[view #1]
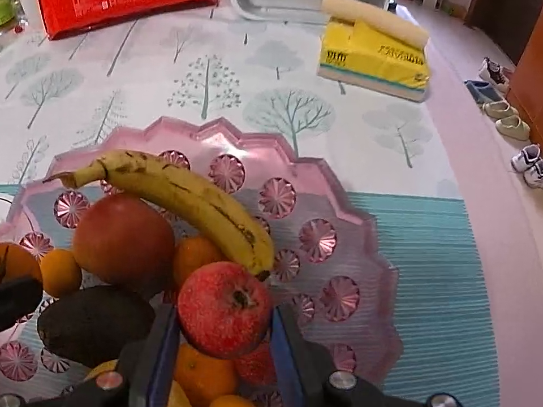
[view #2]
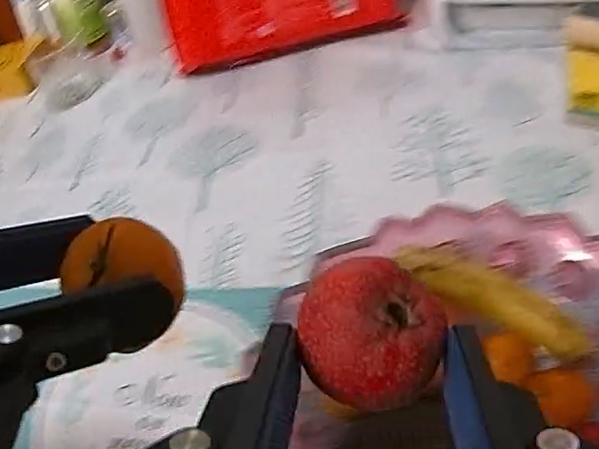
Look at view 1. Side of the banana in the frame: left.
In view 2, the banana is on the right.
